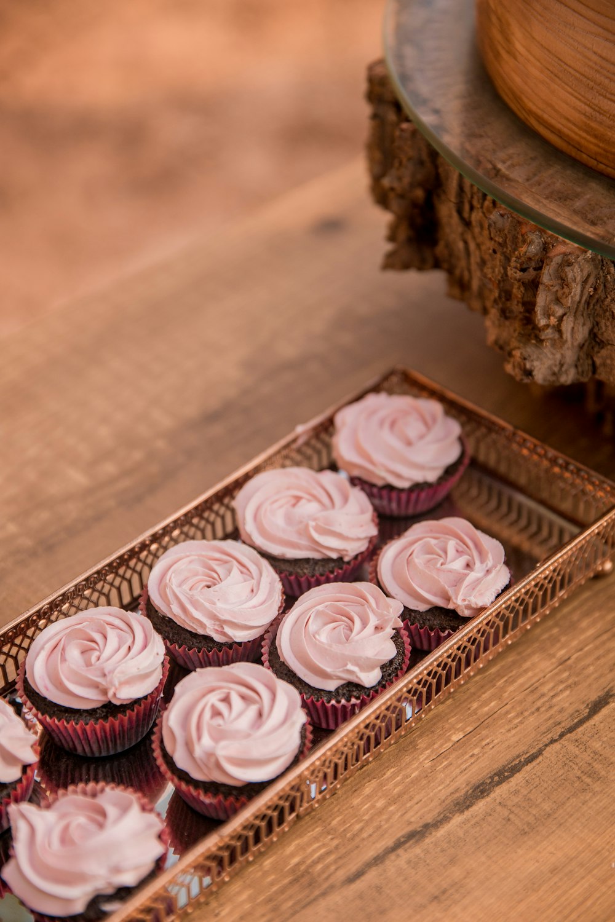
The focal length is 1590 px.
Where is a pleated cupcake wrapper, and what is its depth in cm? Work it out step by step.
Position in the image: (202, 796)
Opposite edges: (165, 776), (304, 758)
Size in pixels = sqrt((304 - 165)^2 + (776 - 758)^2) = 140 px
Actual size ≈ 6.4 cm
Distance = focal length * actual size / size in pixels = 1590 * 6.4 / 140 = 72.7 cm
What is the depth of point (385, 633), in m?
0.761
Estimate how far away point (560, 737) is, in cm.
79.4
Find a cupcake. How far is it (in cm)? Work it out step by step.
Position in the image: (229, 737)
Opposite edges: (175, 787), (286, 683)
Size in pixels = sqrt((286 - 175)^2 + (787 - 683)^2) = 152 px
Actual size ≈ 6.9 cm
Distance = focal length * actual size / size in pixels = 1590 * 6.9 / 152 = 72.2 cm
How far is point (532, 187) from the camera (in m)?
0.778
